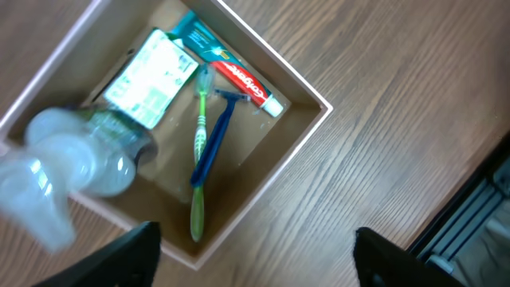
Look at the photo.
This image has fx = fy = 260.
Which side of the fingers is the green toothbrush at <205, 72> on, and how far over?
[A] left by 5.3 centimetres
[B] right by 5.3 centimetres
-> A
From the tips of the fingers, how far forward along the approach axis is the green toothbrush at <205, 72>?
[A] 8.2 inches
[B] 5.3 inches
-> A
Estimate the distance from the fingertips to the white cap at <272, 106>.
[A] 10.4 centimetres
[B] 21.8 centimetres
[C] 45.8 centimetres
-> B
